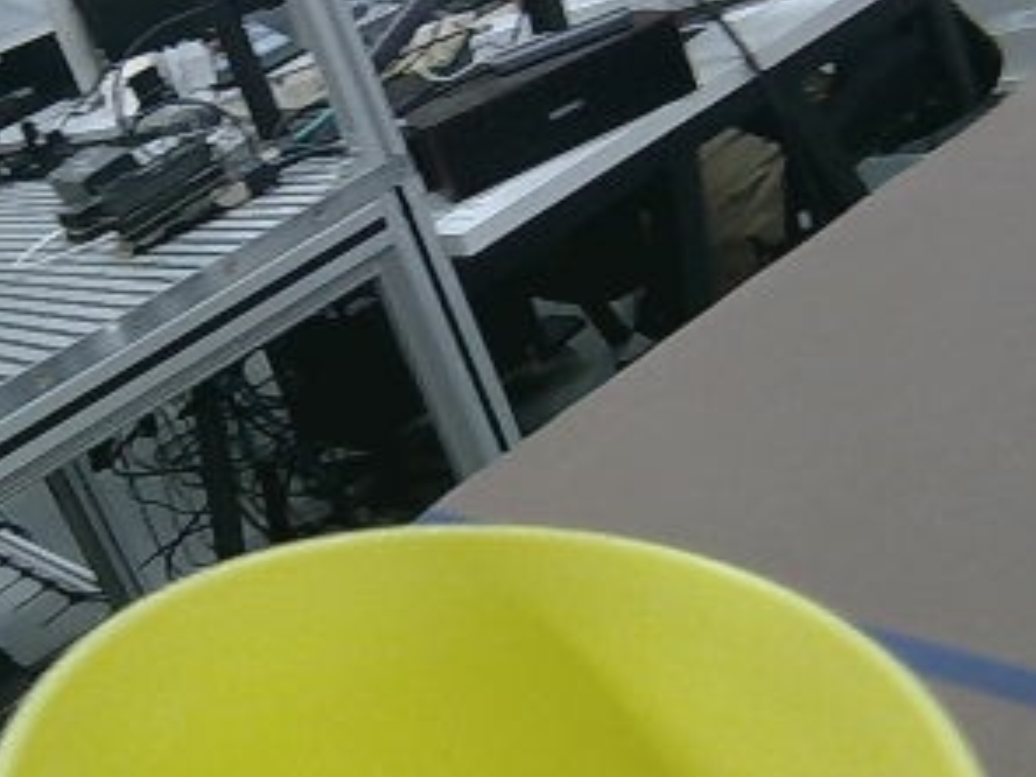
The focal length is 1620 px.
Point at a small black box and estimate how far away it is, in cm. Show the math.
Pixel: (498, 120)
Opposite edges: (530, 64), (569, 146)
Size in the image = √((569 - 530)² + (146 - 64)²) = 91 px
Physical size ≈ 7.9 cm
Depth = focal length × physical size / size in the image = 1620 × 7.9 / 91 = 140.6 cm
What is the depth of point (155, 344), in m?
0.989
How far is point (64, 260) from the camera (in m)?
1.273
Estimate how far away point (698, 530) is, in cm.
46.4
